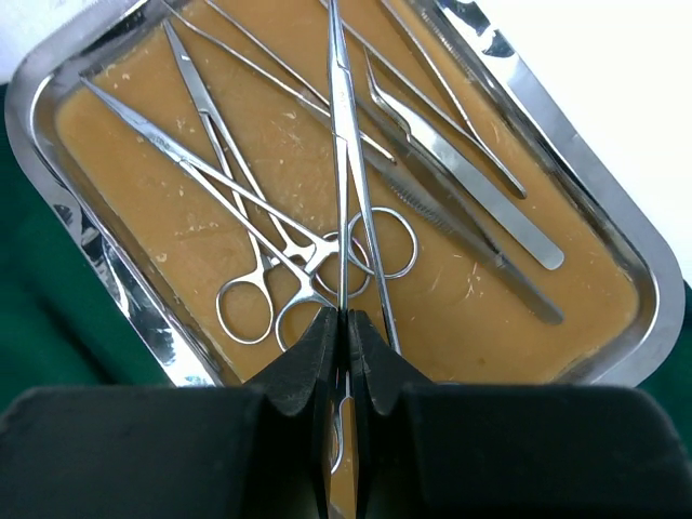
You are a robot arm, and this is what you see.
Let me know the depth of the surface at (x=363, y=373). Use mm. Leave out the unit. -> 87
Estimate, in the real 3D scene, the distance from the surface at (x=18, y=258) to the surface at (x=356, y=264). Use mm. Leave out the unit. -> 141
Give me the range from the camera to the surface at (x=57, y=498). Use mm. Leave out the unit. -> 29
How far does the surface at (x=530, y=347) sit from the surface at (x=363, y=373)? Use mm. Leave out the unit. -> 117
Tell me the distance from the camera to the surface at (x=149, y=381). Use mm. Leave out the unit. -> 175
